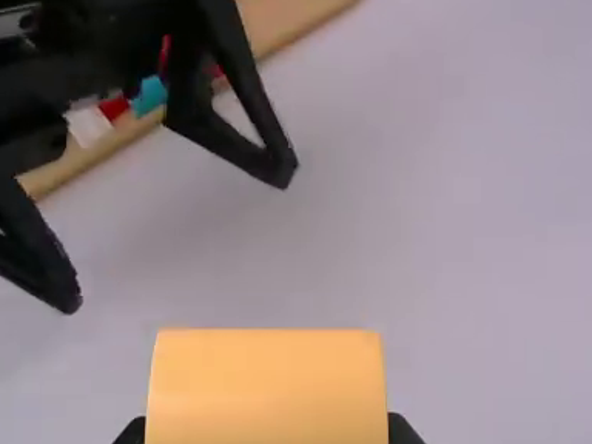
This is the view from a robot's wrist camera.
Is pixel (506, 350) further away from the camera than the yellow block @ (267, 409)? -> yes
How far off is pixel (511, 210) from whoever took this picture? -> around 362 mm
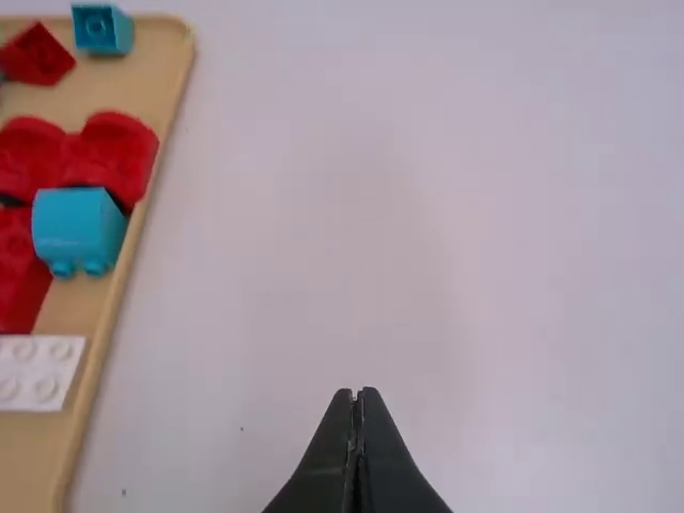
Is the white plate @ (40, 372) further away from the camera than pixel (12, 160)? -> no
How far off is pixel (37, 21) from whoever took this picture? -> around 288 mm
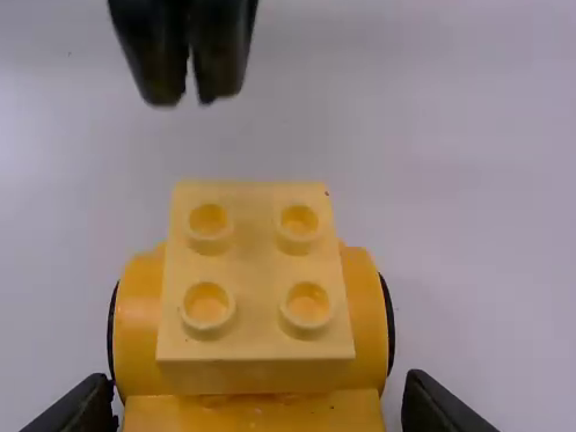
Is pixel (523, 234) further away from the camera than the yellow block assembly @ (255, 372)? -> yes
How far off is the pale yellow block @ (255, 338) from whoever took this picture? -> around 76 mm
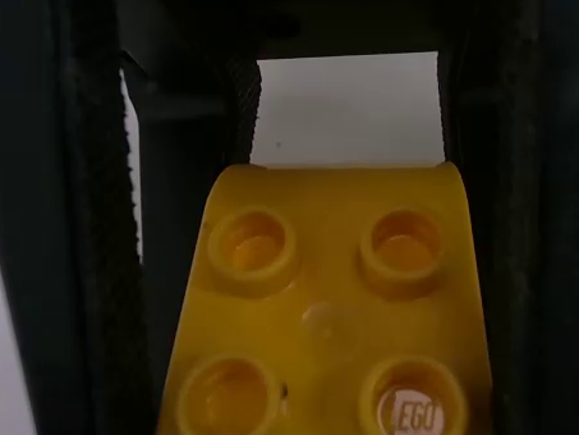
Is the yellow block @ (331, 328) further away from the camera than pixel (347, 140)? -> no
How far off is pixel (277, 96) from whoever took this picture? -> around 150 mm
